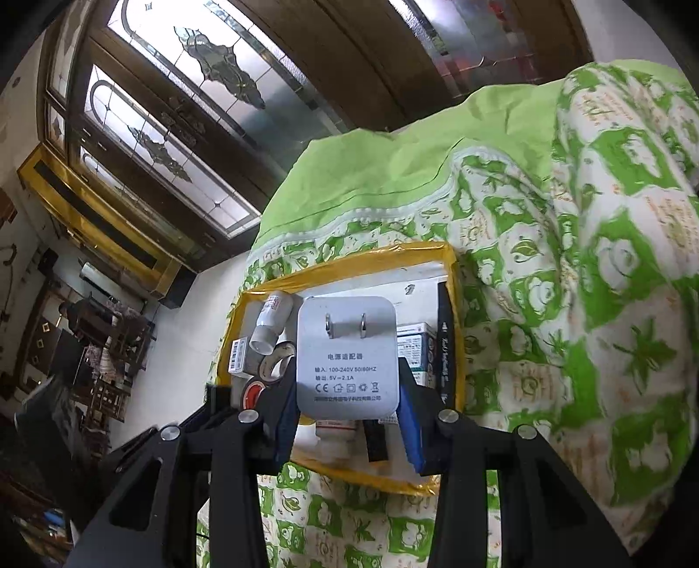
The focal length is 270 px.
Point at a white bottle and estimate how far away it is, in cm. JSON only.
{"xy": [275, 312], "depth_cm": 30.8}
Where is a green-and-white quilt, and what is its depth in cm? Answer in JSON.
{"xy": [579, 261], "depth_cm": 13.8}
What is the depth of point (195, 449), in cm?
6.1
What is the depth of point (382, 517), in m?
0.160
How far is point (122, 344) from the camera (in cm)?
223.0
